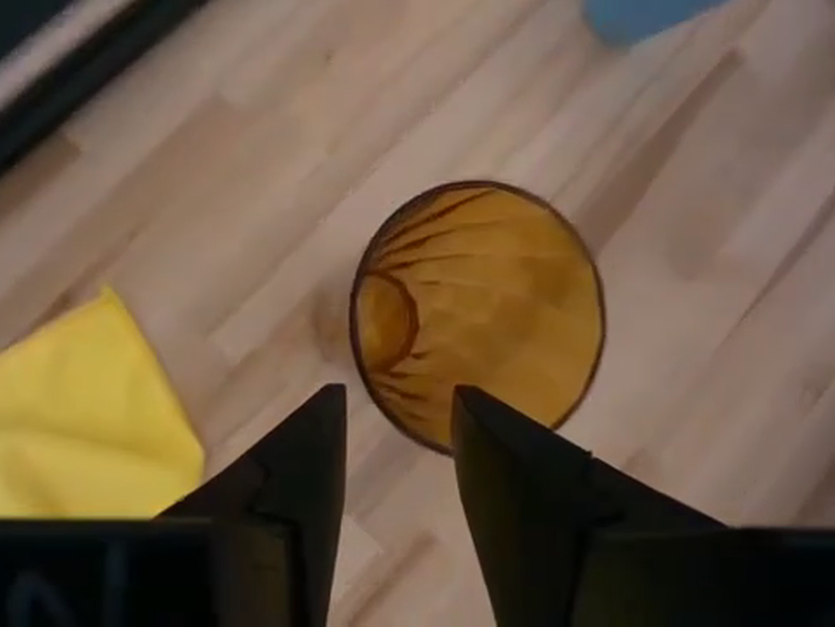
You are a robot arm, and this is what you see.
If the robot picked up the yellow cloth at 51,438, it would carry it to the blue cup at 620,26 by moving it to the right in the frame.
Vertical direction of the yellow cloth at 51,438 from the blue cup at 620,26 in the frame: down
